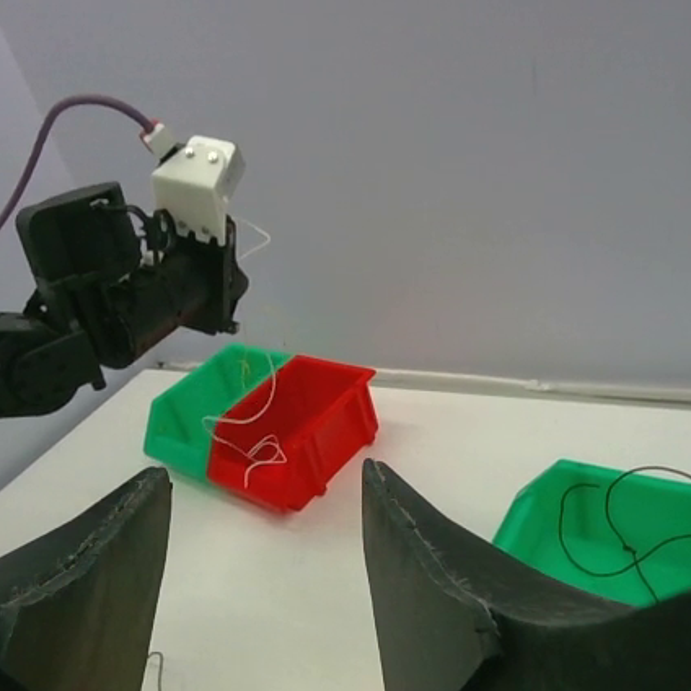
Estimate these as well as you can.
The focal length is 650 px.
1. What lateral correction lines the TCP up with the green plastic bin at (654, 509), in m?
Right 0.269 metres.
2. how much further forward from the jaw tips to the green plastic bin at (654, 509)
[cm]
Around 14.9 centimetres.
